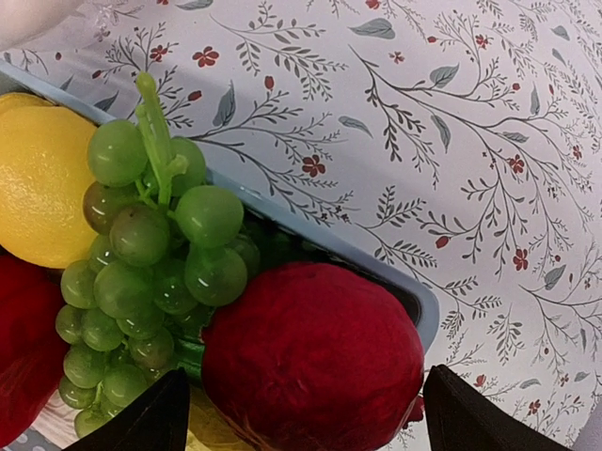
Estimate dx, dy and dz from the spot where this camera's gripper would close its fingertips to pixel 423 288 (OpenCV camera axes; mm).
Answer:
(47, -26, 26)

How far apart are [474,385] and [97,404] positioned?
260 mm

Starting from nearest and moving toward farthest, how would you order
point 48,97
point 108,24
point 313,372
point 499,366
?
1. point 313,372
2. point 48,97
3. point 108,24
4. point 499,366

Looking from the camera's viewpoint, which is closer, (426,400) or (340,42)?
(426,400)

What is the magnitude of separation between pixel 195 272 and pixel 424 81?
20.2 cm

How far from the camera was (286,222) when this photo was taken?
0.114 meters

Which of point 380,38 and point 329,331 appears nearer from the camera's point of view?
point 329,331

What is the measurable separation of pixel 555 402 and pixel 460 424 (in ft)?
0.996

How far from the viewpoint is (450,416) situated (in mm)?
73

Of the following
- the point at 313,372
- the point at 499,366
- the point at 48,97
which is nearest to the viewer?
the point at 313,372

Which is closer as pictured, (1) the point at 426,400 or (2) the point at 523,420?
(1) the point at 426,400

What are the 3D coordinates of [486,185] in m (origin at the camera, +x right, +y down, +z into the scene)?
(0.136, -0.028, 0.209)

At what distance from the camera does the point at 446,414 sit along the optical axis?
0.248ft

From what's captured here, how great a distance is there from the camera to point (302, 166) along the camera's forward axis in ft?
0.646

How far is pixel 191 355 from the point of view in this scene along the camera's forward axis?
0.400ft

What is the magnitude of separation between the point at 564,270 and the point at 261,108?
28.7cm

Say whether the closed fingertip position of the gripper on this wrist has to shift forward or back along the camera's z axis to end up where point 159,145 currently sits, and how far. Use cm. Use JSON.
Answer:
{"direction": "back", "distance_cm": 1.9}

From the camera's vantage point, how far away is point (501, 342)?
0.703 ft

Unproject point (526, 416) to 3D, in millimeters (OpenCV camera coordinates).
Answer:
(220, 190, 221)

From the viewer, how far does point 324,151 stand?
0.198 m

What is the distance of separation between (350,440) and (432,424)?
3.0 cm

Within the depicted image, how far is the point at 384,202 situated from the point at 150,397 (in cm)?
17.2

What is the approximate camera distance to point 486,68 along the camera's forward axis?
0.207 meters

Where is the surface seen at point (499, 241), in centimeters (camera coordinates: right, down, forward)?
(14.8, 1.4, 21.1)

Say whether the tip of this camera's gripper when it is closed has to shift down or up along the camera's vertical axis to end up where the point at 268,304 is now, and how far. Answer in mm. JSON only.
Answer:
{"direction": "up", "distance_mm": 30}

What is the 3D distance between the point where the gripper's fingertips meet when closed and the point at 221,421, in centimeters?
5.3

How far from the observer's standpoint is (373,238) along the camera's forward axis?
20.2cm
